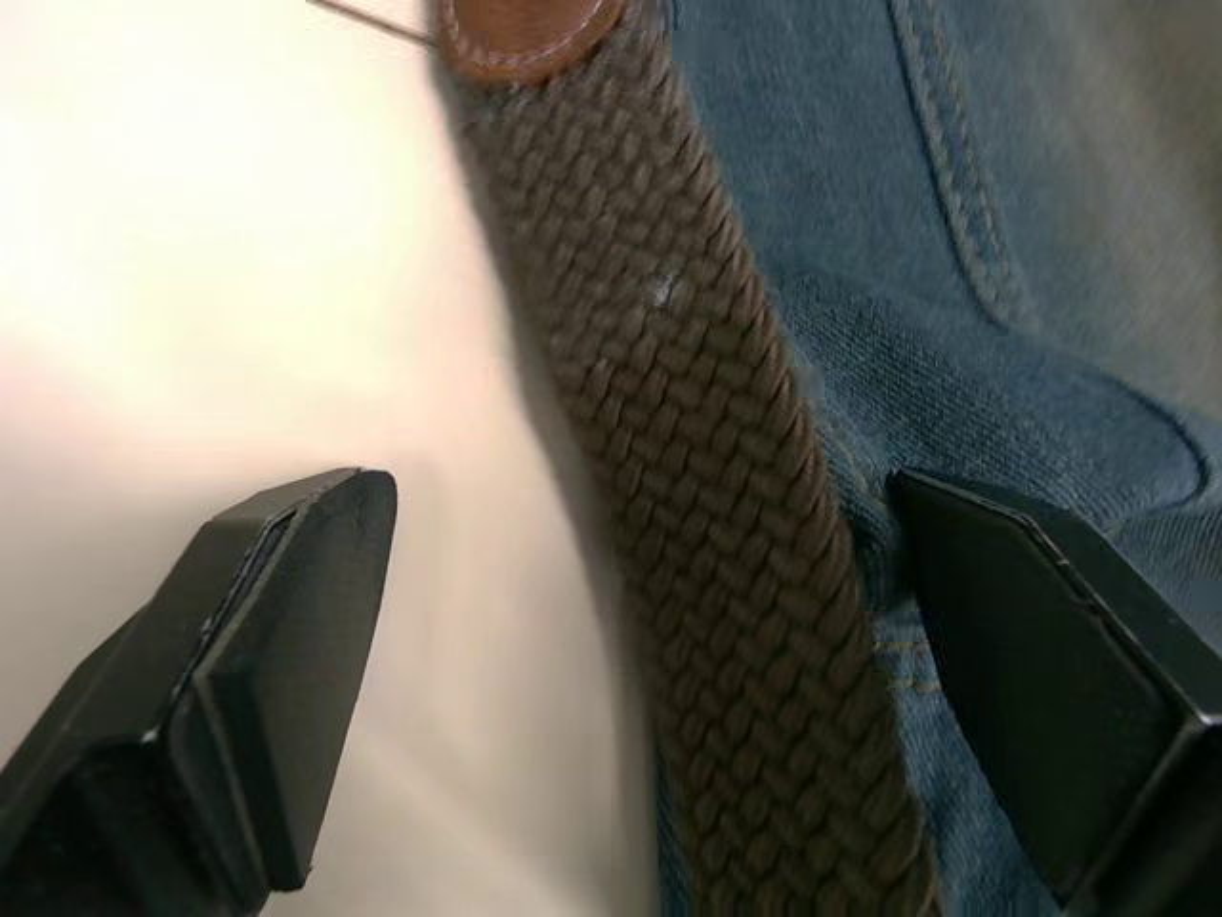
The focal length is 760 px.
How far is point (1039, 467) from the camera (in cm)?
10.4
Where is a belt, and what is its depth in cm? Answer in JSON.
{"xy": [707, 497], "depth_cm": 9.1}
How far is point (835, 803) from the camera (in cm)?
7.7
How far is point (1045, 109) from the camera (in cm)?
15.9
